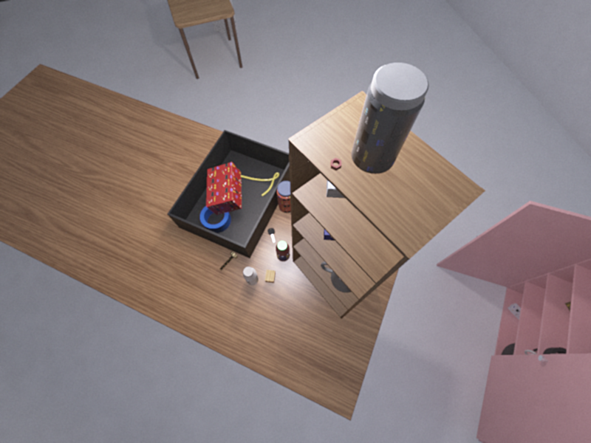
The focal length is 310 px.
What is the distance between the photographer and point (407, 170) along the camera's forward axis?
464mm

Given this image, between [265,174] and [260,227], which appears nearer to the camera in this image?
[260,227]

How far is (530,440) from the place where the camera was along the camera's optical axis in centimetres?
121.6

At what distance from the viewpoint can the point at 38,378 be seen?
1646 mm

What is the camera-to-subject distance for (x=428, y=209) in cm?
43.7

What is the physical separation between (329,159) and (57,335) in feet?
6.660

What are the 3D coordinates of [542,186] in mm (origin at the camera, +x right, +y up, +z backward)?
(1730, 246, -2137)

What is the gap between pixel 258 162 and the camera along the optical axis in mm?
1268

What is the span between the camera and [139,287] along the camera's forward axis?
1.058 m

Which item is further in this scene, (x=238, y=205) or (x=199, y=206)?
(x=199, y=206)

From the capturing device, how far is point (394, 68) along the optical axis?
1.149 feet

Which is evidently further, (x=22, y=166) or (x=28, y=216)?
(x=22, y=166)

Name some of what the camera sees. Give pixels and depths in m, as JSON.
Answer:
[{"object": "bottle", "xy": [283, 251], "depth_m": 1.018}, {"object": "jar", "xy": [388, 116], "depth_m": 0.350}, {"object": "box", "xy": [224, 189], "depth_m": 1.060}]

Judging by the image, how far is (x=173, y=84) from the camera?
8.346 ft

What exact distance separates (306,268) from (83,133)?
45.01 inches

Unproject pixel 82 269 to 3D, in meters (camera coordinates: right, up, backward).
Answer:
(-0.758, -0.169, -1.085)

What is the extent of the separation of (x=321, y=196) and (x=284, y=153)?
1.849 feet

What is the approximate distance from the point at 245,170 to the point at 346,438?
4.611ft
